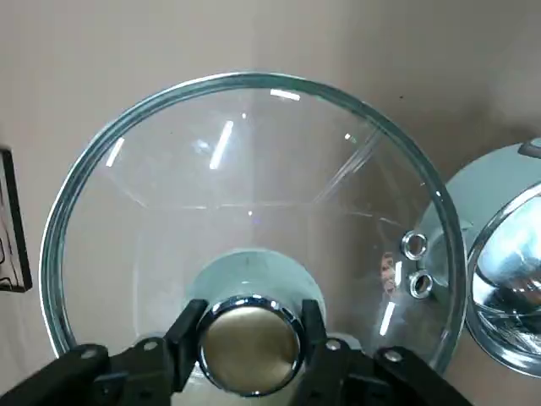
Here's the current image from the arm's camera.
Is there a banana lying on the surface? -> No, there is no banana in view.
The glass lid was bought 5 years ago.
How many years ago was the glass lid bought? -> The glass lid was bought 5 years ago.
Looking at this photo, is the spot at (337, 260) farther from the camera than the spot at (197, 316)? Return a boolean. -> true
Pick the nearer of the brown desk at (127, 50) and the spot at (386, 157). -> the spot at (386, 157)
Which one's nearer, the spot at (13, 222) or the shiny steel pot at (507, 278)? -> the shiny steel pot
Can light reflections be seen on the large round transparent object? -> Yes, bright streaks of reflected light show on it.
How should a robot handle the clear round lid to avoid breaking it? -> It should grip the lid gently and securely, then set it down slowly without knocking its rim.
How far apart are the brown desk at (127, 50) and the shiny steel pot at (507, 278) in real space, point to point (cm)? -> about 53 cm
